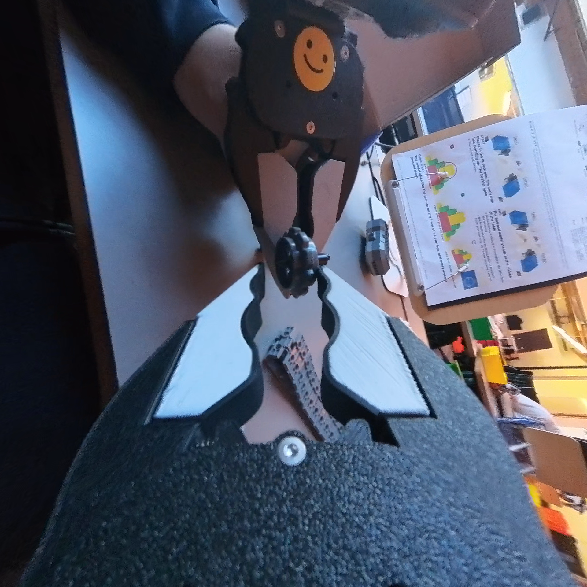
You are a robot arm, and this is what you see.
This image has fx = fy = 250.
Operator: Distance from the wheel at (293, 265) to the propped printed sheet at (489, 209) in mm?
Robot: The direct distance between the propped printed sheet at (489, 209) and the wheel at (293, 265) works out to 471 millimeters.
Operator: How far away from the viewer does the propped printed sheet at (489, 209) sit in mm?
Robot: The propped printed sheet at (489, 209) is at a depth of 430 millimeters.
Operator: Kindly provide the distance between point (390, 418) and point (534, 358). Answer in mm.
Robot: The distance from point (390, 418) to point (534, 358) is 6230 millimeters.
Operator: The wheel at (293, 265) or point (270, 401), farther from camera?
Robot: Of the wheel at (293, 265) and point (270, 401), the more remote from the camera is point (270, 401).
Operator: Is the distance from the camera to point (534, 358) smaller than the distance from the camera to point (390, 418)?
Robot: no
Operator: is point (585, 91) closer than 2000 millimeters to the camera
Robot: no
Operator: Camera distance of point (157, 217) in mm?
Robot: From the lens, point (157, 217) is about 167 millimeters away.
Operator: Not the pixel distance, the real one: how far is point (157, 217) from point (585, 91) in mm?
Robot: The real-world distance between point (157, 217) and point (585, 91) is approximately 7023 millimeters.
